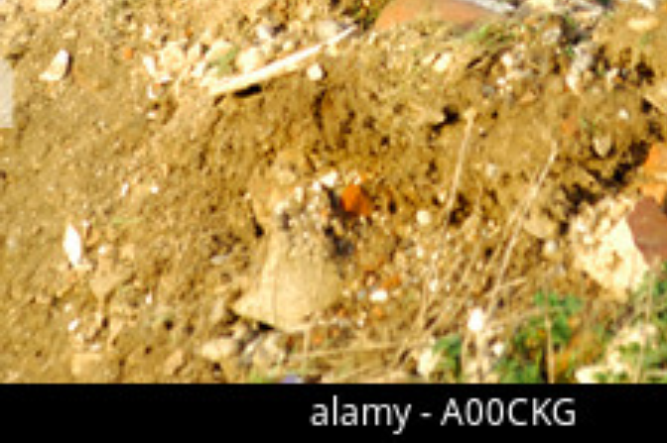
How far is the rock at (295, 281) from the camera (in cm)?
868.7
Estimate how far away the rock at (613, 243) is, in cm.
856.2
